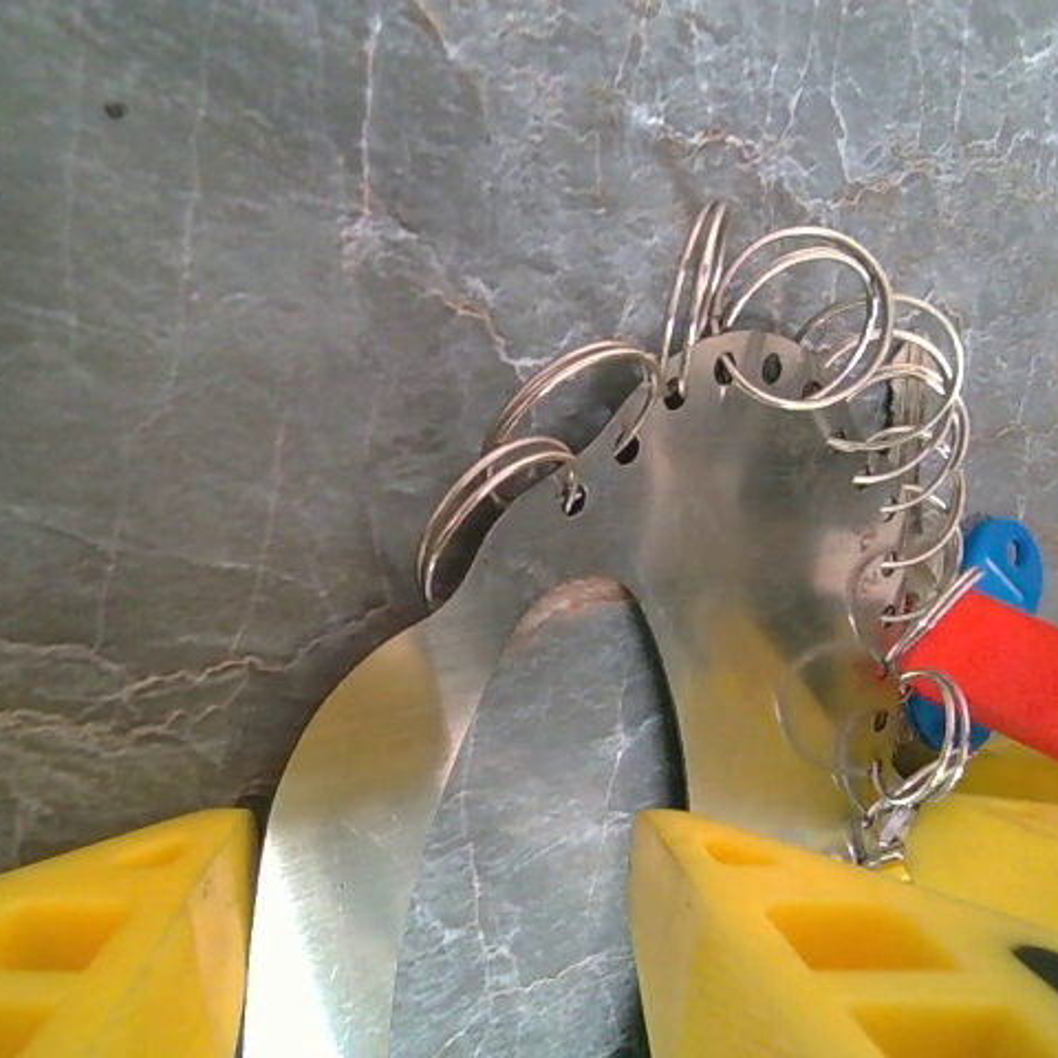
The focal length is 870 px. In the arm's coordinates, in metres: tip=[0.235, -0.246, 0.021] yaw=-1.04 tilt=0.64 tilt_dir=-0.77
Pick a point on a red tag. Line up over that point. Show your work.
Red tag: pixel (1048, 688)
Spot straight below the gripper: (389, 803)
Offset right in the image ≈ 0.111 m
Offset up in the image ≈ -0.008 m, ignoring height (the point only appears above the landing spot because of the viewpoint)
Image right, in the arm's axes = (cos(yaw), sin(yaw)) = (cos(-1.04), sin(-1.04)) = (0.506, -0.862)
Image up, in the arm's axes = (-sin(yaw), cos(yaw)) = (0.862, 0.506)
Move = offset right × image right + offset up × image up = 0.111 × (0.506, -0.862) + (-0.008) × (0.862, 0.506) = (0.049, -0.100) m
New position = tip + move = (0.235, -0.246) + (0.049, -0.100) = (0.284, -0.346) m
Length of the move = √(0.049² + (-0.100)²) = 0.111 m
Lined up before the move (within 0.02 m)? 0.111 ≥ 0.02, so no
